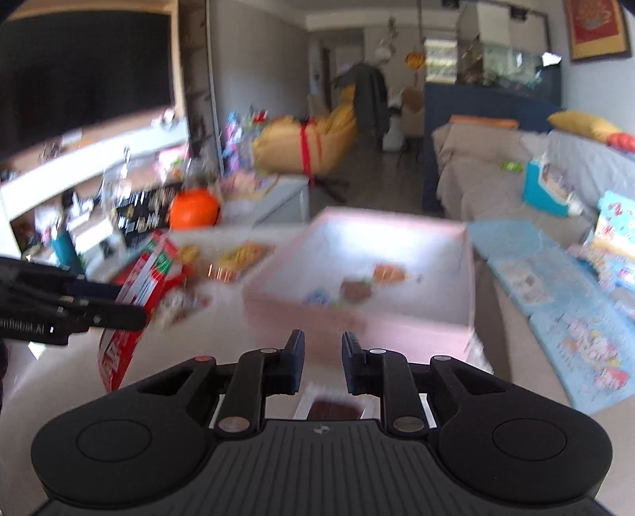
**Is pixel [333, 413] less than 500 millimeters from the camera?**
yes

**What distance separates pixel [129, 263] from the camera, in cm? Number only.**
37.2

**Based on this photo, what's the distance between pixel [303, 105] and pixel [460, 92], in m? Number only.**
3.747

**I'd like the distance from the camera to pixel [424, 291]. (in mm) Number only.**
336

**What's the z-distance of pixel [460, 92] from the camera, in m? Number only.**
1.415

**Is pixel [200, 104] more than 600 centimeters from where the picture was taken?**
no

